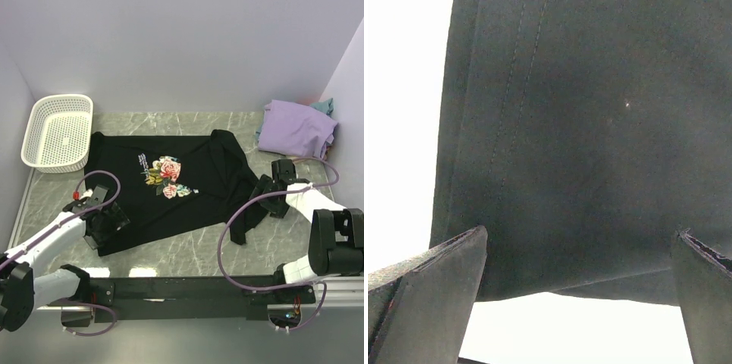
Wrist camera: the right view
What is the current distance between the fingertips and the black hem @ (521, 282)? Answer in cm. Return JSON.
=> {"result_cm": 5.3}
